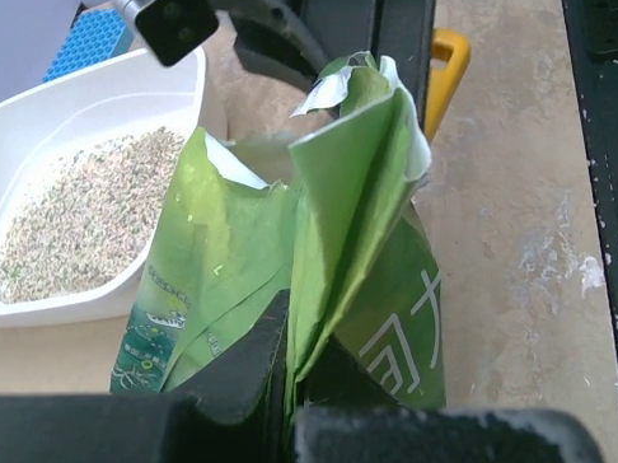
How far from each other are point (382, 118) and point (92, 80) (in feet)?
1.747

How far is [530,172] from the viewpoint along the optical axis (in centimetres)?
34.3

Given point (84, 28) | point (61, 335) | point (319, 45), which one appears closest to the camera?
point (319, 45)

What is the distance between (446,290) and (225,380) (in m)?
0.268

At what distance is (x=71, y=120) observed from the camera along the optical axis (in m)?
0.593

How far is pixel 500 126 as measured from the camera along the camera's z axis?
0.373 meters

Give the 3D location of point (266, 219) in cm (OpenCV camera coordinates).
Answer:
(-1.6, -0.5, 18.4)

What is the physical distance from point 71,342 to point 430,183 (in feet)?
1.147

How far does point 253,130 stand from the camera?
494 millimetres

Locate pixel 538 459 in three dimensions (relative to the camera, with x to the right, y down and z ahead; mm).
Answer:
(15, 15, 31)

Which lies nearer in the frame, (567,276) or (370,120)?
(370,120)

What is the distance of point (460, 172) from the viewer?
1.208ft

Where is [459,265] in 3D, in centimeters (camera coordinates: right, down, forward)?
(10.3, 2.3, 33.4)

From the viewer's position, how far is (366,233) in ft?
0.306

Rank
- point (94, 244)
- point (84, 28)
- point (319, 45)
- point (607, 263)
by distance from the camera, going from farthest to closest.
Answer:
point (84, 28), point (94, 244), point (607, 263), point (319, 45)

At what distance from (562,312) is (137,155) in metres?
0.440

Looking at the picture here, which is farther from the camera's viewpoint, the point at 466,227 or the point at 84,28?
the point at 84,28

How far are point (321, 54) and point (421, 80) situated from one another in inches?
1.65

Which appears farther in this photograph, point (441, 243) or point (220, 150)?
point (441, 243)

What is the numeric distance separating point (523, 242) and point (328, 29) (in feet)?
0.657

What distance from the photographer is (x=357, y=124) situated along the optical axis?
90 millimetres

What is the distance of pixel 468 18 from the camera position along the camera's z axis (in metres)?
0.442

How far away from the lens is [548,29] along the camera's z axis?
1.298 ft
